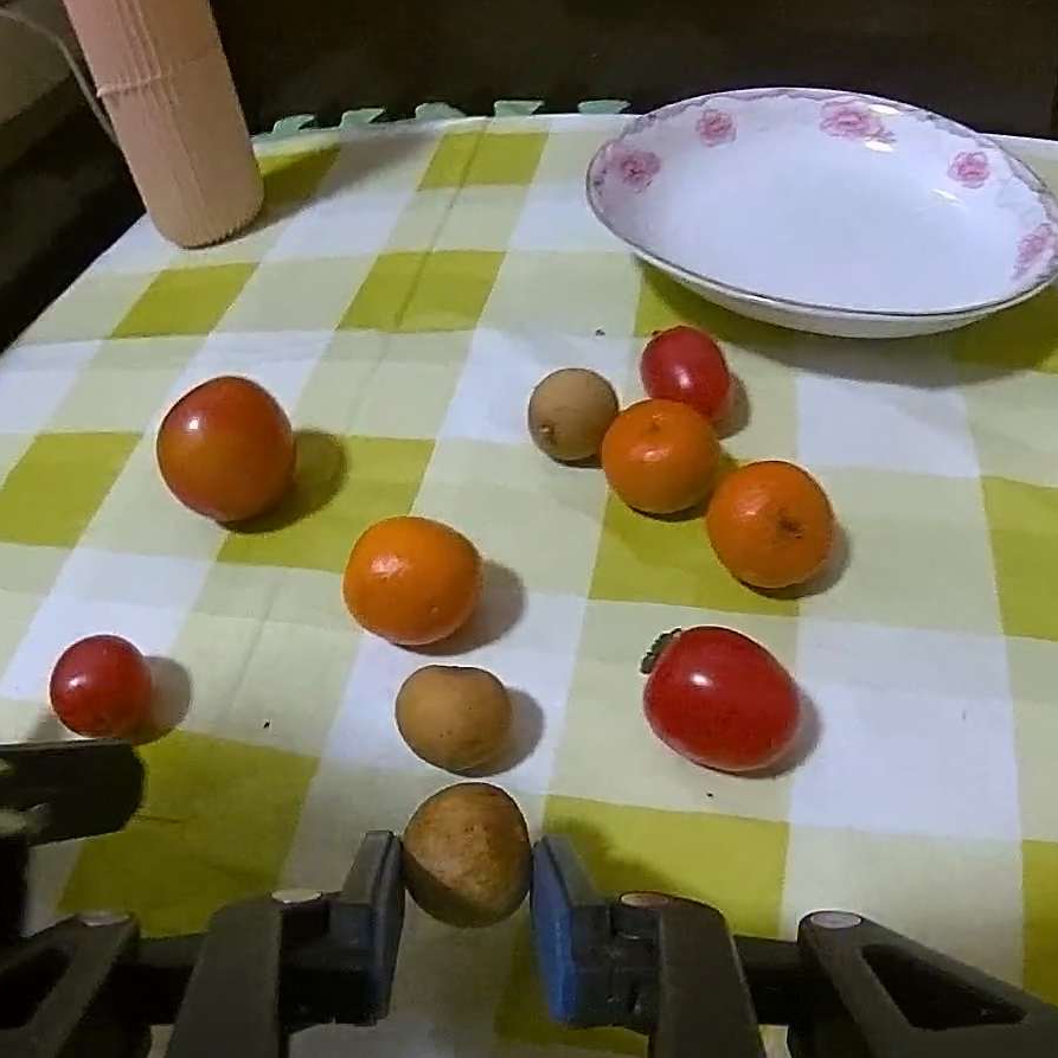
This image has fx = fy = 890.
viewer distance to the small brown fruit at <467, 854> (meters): 0.135
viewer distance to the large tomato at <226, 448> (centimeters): 24.0
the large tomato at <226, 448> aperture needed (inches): 1.6
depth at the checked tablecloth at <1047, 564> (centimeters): 20.6
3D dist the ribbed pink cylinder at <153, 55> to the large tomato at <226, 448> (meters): 0.208
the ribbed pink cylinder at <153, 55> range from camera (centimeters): 29.3
